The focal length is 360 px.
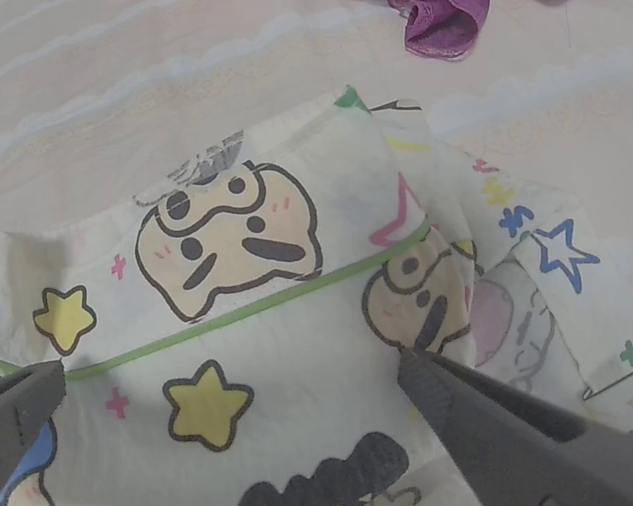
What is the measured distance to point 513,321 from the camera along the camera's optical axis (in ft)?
0.366

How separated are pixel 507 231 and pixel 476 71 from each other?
7.5cm

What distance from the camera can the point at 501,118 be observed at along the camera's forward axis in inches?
5.37

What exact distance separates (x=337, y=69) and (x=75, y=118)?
0.432 ft

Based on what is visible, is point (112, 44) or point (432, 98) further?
point (112, 44)

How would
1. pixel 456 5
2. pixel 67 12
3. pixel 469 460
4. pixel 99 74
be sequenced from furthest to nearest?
pixel 67 12 → pixel 99 74 → pixel 456 5 → pixel 469 460

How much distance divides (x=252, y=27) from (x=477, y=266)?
0.151 meters

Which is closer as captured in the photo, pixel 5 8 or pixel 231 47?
pixel 231 47

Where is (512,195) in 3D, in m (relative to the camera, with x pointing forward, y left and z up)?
(0.125, -0.071, 0.018)

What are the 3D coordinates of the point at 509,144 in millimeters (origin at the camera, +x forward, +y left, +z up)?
(132, -77, 39)

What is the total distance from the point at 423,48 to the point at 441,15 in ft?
0.058

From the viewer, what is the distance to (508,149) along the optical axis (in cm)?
13.2

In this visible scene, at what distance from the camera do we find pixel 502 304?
0.372 feet

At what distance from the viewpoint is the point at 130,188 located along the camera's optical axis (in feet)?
0.421

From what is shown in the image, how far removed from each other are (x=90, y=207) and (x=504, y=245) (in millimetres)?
155

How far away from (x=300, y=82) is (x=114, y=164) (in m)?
0.090

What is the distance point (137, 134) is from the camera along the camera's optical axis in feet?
0.452

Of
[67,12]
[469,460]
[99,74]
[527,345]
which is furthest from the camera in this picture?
[67,12]

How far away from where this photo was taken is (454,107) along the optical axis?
0.454 feet

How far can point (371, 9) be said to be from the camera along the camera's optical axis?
0.528ft

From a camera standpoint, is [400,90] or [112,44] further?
[112,44]

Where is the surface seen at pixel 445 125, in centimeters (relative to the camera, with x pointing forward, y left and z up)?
(13.6, -5.2, 4.8)

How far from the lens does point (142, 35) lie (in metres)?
0.163
